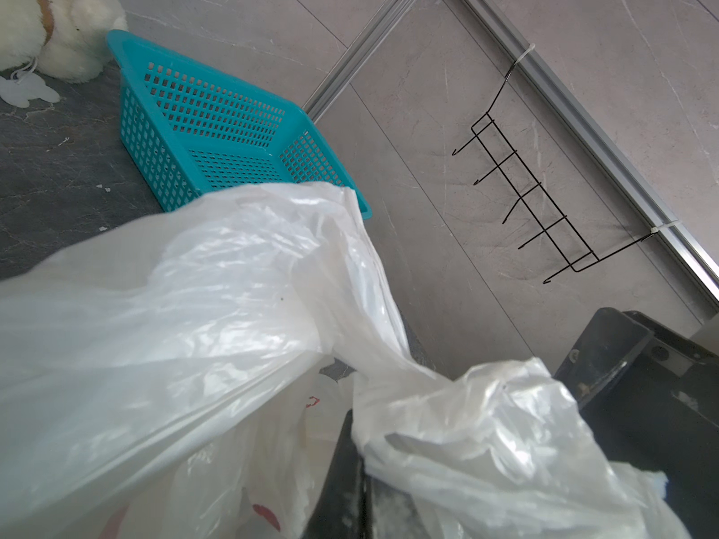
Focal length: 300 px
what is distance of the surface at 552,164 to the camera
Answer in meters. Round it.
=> 0.58
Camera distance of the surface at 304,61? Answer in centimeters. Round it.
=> 67
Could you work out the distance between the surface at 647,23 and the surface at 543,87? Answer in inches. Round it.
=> 7
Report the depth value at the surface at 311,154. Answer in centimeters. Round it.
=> 60
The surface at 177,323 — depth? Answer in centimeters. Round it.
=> 6
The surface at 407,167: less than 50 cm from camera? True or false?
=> False
